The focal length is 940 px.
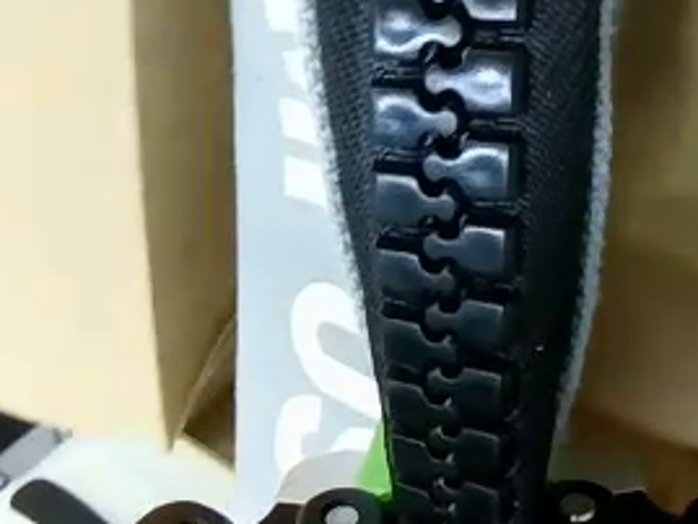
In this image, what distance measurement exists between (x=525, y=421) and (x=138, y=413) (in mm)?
170

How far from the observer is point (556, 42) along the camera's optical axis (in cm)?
7.5

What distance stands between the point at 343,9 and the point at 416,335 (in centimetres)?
3.1

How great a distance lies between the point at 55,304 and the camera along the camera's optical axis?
0.229 metres

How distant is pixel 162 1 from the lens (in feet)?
0.595

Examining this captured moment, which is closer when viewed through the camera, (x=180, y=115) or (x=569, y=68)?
(x=569, y=68)

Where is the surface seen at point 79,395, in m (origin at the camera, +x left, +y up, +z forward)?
(0.073, -0.037, 0.248)

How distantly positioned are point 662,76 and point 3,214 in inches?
6.22

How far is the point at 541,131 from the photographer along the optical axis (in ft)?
0.257

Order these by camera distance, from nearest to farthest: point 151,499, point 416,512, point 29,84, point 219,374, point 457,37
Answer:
point 457,37 → point 416,512 → point 29,84 → point 219,374 → point 151,499

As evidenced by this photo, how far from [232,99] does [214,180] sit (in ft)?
0.065

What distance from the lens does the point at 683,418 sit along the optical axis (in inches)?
10.03

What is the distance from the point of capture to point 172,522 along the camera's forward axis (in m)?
0.109

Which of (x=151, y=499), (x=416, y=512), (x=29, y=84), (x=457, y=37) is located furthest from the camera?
(x=151, y=499)

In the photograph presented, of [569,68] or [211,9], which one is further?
[211,9]

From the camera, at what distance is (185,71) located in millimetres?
196

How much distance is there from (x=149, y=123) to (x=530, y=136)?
13.0cm

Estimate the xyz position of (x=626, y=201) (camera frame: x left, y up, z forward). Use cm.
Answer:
(-6.9, 1.5, 22.9)

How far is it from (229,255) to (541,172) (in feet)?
0.538

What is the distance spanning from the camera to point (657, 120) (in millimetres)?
212

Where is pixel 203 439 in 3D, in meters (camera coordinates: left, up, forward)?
(0.038, -0.047, 0.246)

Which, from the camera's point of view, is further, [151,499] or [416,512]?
[151,499]

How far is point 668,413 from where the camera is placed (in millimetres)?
257
